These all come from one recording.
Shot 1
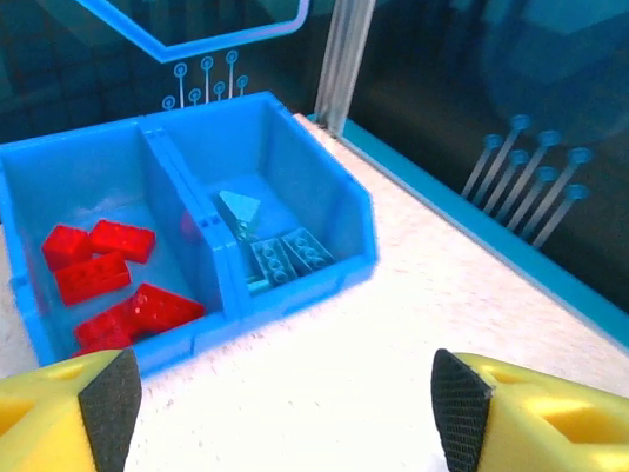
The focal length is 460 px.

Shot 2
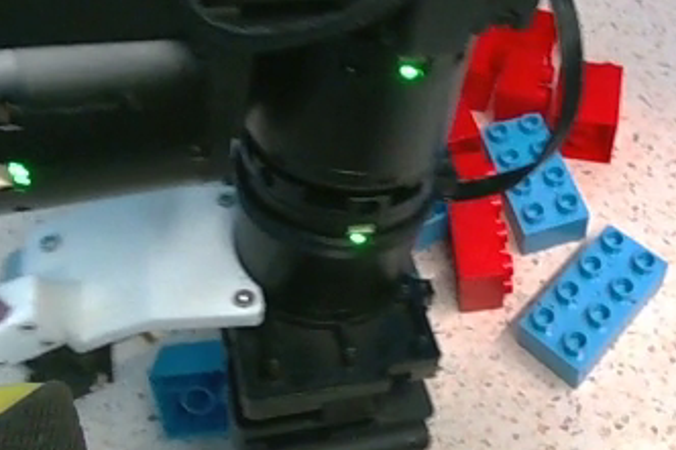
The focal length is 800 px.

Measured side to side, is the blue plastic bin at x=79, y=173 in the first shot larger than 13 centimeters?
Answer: yes
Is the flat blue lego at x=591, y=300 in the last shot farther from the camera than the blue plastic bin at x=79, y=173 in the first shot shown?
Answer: no
